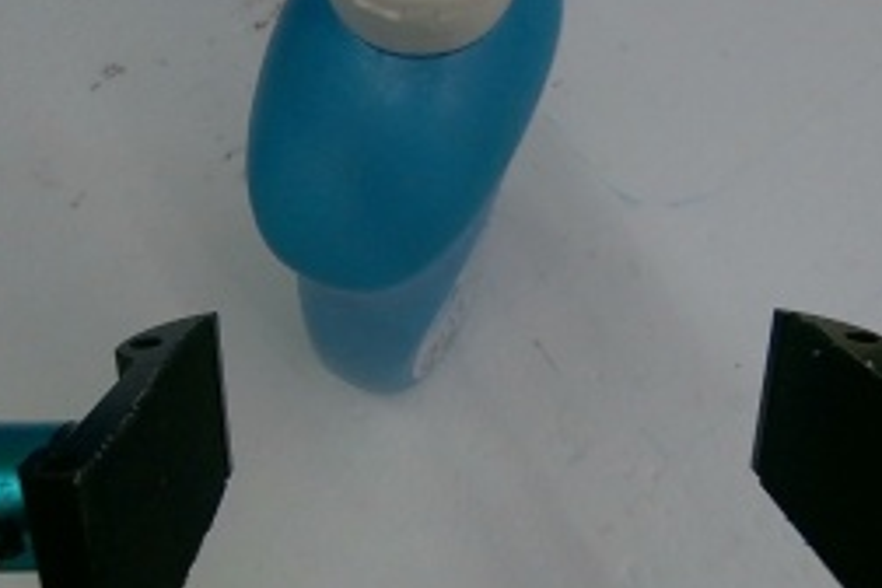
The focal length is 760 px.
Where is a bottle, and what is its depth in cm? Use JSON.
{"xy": [421, 15], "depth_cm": 11.6}
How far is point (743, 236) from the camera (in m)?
0.304
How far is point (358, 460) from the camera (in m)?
0.280
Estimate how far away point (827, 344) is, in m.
0.087
